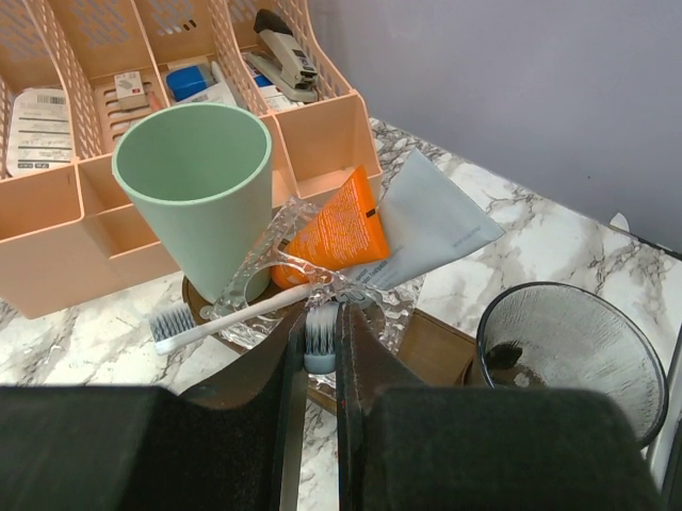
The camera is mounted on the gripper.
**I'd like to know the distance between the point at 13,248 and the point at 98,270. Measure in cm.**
Approximately 5.9 centimetres

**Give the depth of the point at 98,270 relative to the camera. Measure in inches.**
Approximately 12.8 inches

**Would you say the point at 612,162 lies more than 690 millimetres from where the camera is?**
No

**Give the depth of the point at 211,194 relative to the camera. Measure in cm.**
Approximately 30.2 centimetres

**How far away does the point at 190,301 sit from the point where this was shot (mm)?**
Approximately 321 millimetres

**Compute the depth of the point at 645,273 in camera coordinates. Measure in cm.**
Approximately 38.2 centimetres

